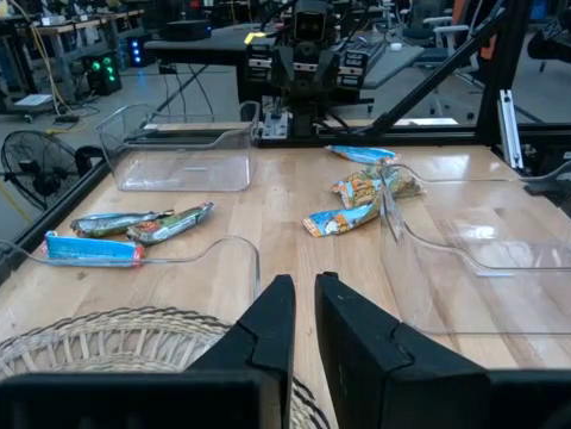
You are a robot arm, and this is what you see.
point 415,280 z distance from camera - 433 mm
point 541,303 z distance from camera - 411 mm
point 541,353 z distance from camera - 369 mm
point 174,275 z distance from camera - 454 mm
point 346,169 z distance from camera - 701 mm
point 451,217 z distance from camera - 559 mm
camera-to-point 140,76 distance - 4893 mm
